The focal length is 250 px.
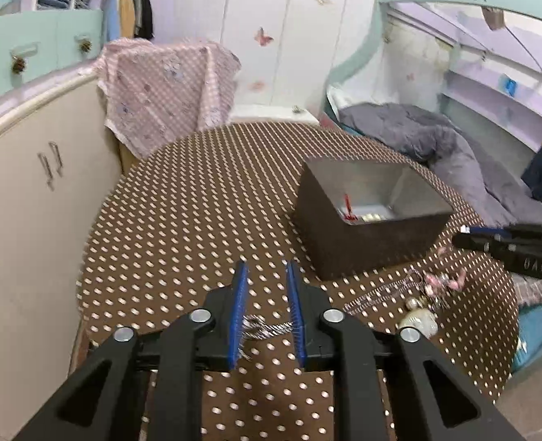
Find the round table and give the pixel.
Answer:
(183, 218)

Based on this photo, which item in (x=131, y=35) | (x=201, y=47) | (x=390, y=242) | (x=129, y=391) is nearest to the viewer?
(x=129, y=391)

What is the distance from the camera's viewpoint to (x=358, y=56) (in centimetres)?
144.5

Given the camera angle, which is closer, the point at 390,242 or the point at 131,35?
the point at 390,242

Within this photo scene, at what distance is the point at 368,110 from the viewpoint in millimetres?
1406

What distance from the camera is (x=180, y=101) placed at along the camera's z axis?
88.7 centimetres

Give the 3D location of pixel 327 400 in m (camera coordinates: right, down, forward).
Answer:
(0.038, 0.120, 0.133)

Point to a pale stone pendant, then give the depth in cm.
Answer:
[421, 319], 17.7 cm

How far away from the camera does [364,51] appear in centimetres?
141.9

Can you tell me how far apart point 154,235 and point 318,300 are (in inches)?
7.30

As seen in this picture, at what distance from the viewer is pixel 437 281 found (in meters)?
0.210

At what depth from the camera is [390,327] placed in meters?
0.180

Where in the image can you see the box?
[372,214]

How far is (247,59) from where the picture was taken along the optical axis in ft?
4.652

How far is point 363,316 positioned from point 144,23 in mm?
1588

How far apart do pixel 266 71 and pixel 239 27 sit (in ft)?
1.184

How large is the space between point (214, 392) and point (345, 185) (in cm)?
23.4

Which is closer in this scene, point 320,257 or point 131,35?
point 320,257

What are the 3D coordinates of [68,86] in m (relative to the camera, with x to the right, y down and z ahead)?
(-0.654, -0.418, 0.528)

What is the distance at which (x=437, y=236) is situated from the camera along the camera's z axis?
0.223 metres
